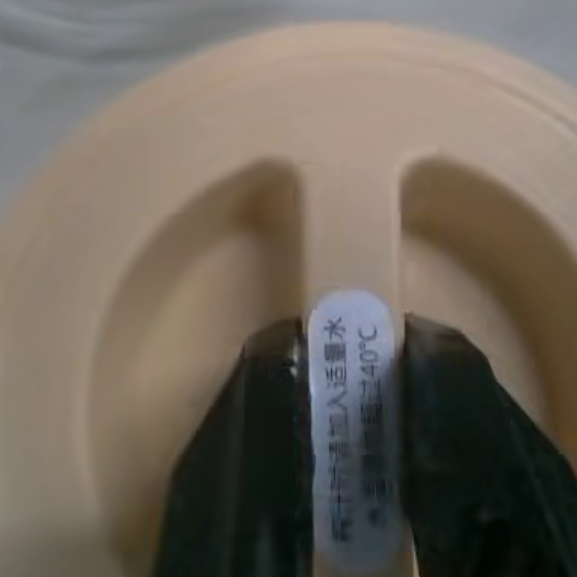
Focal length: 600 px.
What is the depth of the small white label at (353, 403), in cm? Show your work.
Actual span ≈ 4.0 cm
Edges: (349, 290), (360, 572)
Apparent span = √((360 - 349)² + (572 - 290)²) = 282 px
Distance = focal length · actual span / apparent span = 600 · 4.0 / 282 = 8.5 cm
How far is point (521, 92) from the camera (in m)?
0.112
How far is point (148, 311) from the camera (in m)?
0.103
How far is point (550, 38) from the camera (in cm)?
12.6
